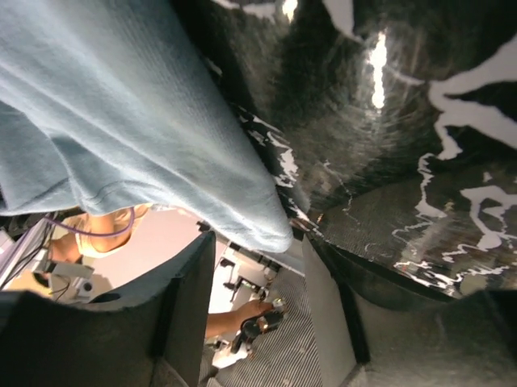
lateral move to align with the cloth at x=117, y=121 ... left by 3.6 cm
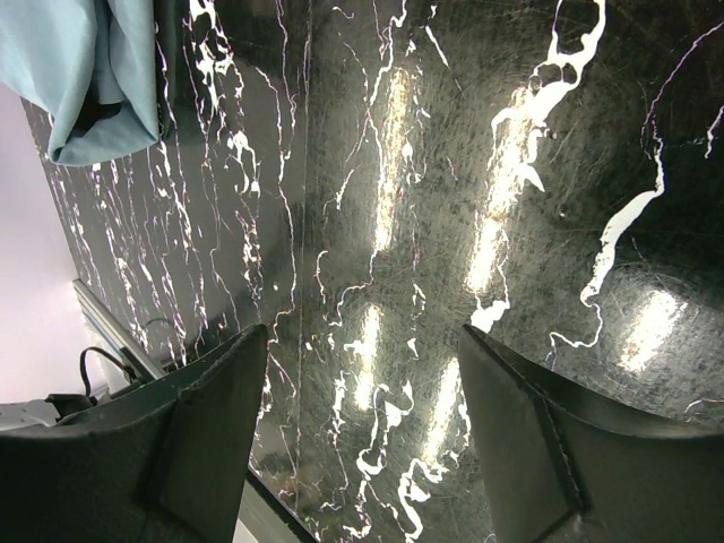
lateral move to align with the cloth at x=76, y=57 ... left by 19.7 cm
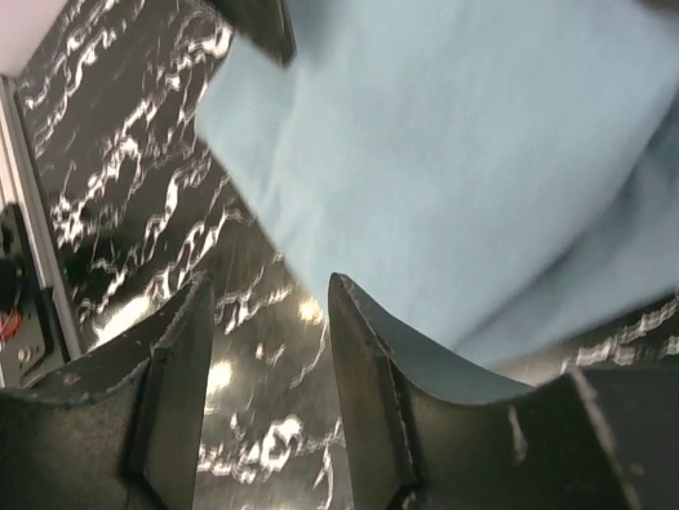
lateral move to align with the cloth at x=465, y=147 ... right by 10.1 cm
